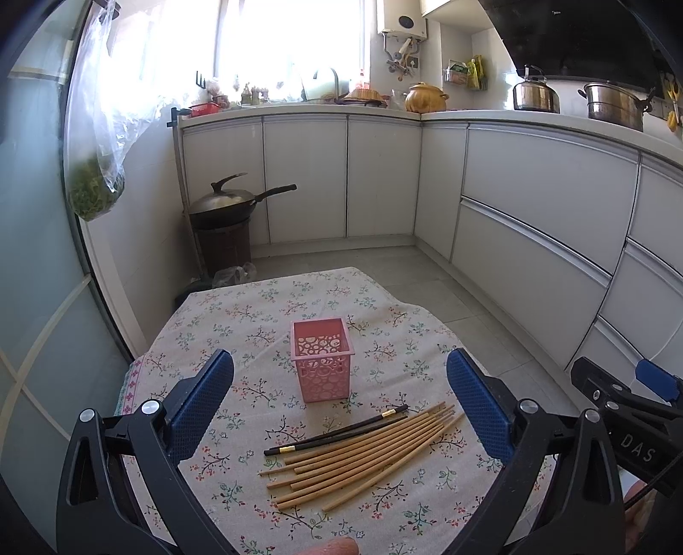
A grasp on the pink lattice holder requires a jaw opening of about 0.068 m.
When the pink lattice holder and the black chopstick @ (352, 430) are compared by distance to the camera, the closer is the black chopstick.
